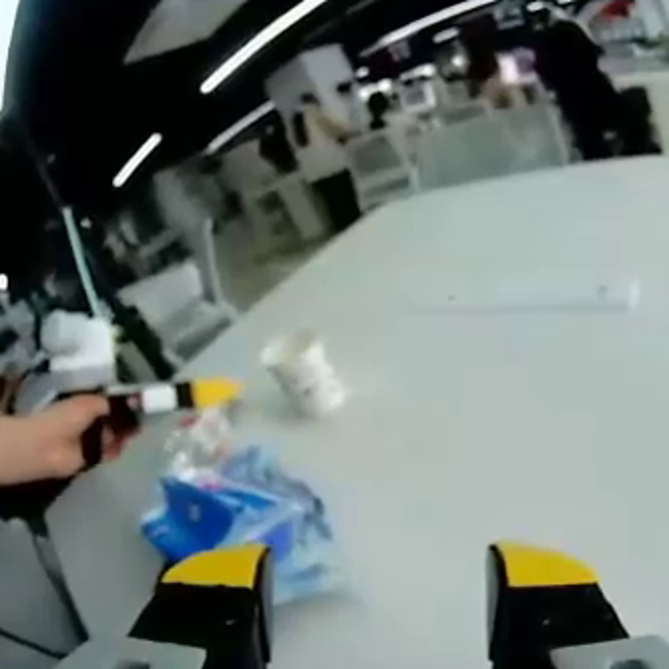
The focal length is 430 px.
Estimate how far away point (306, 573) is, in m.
0.264
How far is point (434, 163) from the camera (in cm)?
112.7
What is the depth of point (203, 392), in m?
0.381
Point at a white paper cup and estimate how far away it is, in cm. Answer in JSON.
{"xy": [308, 362], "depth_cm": 42.4}
